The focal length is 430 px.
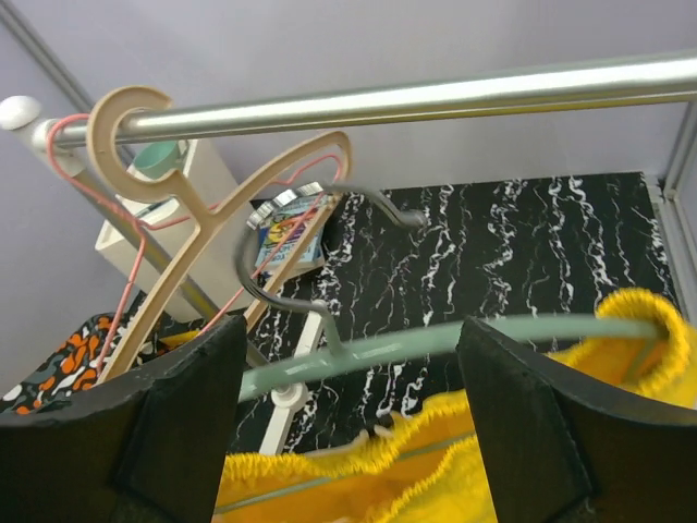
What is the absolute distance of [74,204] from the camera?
95.6 cm

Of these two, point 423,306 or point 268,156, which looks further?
point 268,156

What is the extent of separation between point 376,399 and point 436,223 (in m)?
0.389

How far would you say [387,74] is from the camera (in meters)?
0.769

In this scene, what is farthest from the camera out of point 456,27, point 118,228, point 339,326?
point 339,326

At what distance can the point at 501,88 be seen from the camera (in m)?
0.191

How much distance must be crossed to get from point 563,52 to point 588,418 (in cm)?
77.7

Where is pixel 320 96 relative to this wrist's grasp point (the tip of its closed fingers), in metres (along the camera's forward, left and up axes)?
(0.076, 0.015, 0.109)

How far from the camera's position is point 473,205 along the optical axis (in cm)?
89.4

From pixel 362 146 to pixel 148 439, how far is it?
890 mm

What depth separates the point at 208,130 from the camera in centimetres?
25.9

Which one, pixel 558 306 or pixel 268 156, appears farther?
pixel 268 156

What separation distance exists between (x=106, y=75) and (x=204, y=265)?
482 millimetres

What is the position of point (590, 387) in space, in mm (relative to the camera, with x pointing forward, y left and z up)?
(82, -46, -24)

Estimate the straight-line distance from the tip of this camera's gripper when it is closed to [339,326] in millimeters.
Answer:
664

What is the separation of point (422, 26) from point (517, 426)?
0.738 meters

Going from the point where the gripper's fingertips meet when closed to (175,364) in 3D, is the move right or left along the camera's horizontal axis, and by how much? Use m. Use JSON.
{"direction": "left", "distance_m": 0.039}

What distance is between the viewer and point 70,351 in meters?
0.757

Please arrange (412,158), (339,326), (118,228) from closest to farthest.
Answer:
(118,228) < (339,326) < (412,158)

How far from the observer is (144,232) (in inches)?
15.77

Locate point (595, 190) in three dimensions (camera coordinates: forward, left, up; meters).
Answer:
(0.827, -0.474, 0.149)

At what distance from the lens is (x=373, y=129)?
0.876m

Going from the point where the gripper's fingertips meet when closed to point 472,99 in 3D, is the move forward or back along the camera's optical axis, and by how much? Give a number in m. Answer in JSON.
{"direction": "forward", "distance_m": 0.048}

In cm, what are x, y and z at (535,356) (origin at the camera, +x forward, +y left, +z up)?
(10.0, -4.3, -2.1)

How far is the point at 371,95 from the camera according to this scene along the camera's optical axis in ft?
0.700

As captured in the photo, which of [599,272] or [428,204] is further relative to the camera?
[428,204]

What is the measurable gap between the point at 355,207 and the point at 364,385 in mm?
437
